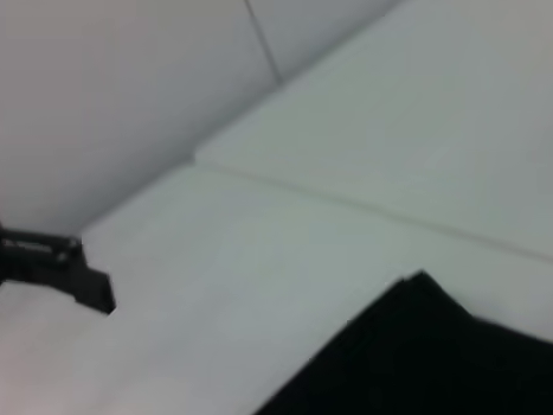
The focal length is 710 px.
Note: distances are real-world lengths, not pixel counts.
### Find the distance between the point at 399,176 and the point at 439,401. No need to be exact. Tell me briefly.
Roughly 11 inches in a straight line.

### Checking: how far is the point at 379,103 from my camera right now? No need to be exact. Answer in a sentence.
I'd estimate 31 inches.

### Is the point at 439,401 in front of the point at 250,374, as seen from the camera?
Yes

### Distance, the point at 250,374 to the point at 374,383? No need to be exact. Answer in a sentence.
They're about 4 inches apart.

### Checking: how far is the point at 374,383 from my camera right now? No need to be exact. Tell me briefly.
Close to 17 inches.

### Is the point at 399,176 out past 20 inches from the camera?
Yes

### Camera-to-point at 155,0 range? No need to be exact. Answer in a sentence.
The depth is 34 inches.

